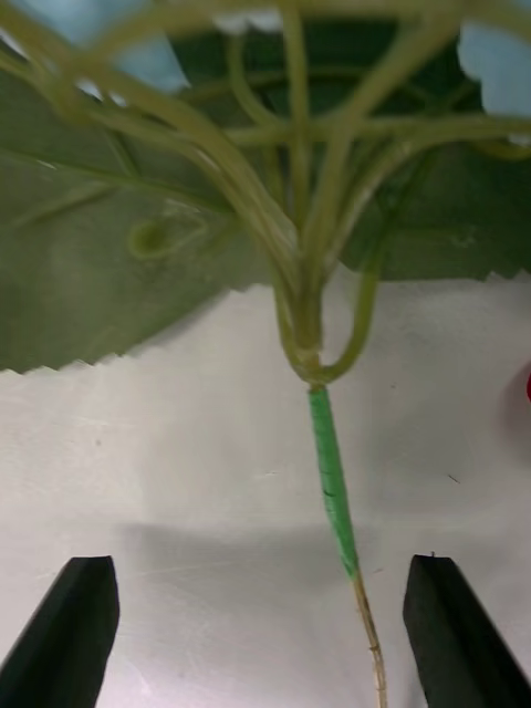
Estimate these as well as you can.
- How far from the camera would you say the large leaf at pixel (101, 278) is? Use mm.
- About 88 mm
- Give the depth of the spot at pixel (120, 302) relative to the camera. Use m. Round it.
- About 0.09 m
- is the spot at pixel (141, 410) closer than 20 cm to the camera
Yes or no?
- Yes
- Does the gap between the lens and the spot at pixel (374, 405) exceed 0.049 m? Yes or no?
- Yes
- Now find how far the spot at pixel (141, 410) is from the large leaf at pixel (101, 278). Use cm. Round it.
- About 3 cm
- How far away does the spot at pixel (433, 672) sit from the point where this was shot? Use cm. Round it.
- About 10 cm
